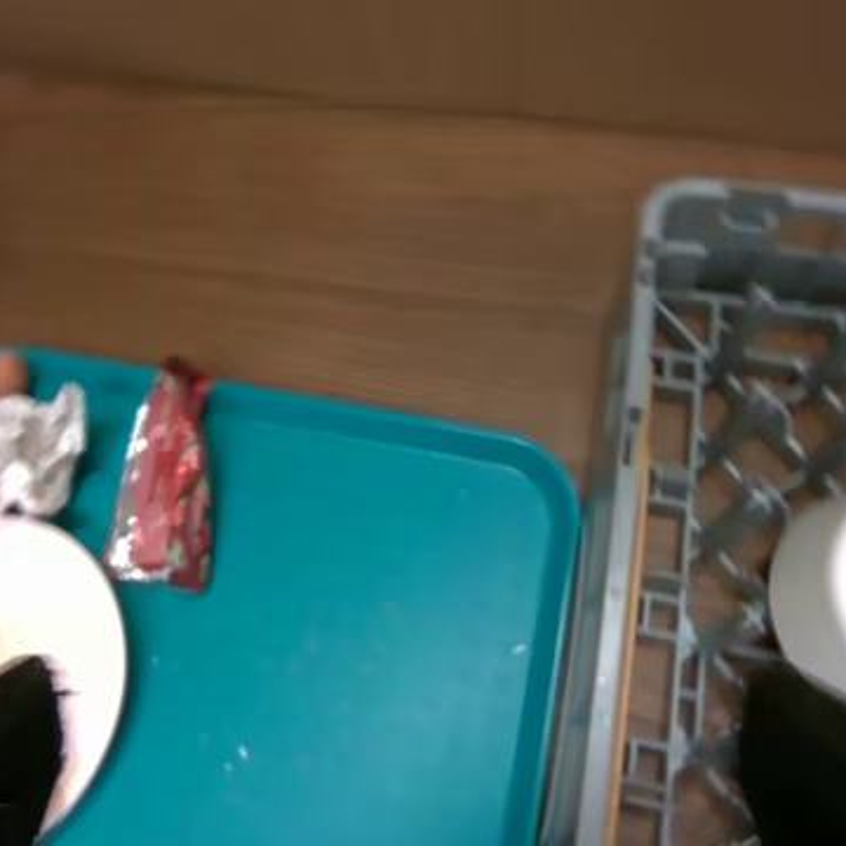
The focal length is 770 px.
Q1. Gripper fingertips — closer to the red wrapper or the plate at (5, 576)?
A1. The red wrapper

